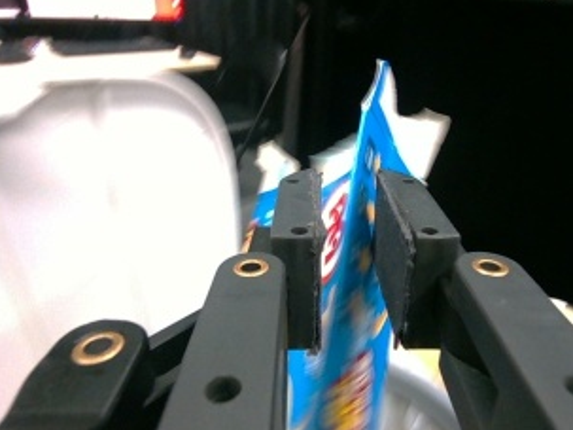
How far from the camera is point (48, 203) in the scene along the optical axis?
0.110 m

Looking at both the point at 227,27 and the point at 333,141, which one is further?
the point at 227,27

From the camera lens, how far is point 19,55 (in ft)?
4.838

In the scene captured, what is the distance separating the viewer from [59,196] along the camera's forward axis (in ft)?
0.368

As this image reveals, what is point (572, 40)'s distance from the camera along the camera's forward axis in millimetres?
922

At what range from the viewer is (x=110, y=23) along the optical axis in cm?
177.1

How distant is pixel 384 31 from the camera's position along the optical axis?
4.260 ft

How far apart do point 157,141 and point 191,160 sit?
18mm

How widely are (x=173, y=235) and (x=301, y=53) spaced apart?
134.3 centimetres

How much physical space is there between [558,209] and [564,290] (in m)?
0.244

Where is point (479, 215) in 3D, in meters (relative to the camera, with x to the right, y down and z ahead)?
(0.602, 0.000, 1.232)

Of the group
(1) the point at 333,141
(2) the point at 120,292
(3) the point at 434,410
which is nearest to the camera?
(2) the point at 120,292

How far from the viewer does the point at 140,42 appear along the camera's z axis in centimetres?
181.0

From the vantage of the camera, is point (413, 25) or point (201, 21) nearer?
point (413, 25)

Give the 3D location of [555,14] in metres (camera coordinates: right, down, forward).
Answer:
(0.646, -0.483, 0.933)

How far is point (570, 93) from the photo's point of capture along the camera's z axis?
95.7 cm

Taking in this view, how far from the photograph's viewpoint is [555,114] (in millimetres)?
997

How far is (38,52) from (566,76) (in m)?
1.730

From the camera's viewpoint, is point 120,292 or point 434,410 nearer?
point 120,292

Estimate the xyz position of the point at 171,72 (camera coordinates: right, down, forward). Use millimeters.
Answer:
(-421, -522, 1542)

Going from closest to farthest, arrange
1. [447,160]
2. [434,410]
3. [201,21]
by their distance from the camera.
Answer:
[434,410]
[447,160]
[201,21]

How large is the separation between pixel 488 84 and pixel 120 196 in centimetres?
120.4

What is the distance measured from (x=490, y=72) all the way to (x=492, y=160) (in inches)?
9.60
